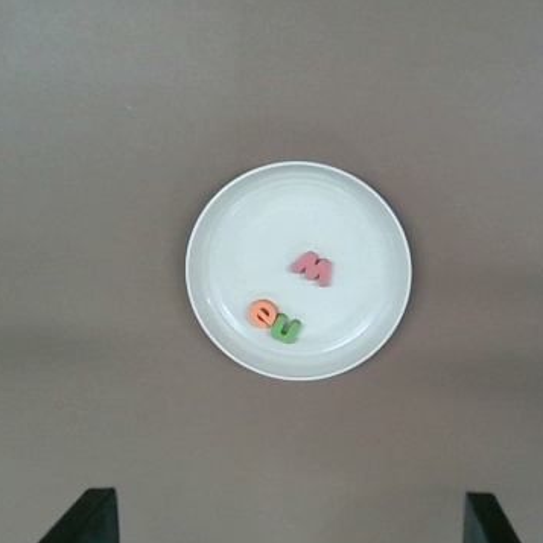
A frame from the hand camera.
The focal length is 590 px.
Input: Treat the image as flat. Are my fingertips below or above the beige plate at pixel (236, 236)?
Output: below
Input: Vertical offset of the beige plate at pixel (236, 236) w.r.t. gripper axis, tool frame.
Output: 6.6 cm up
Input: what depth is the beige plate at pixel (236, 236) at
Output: around 52.6 cm
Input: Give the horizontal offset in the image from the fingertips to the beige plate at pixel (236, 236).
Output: 7.4 cm to the left
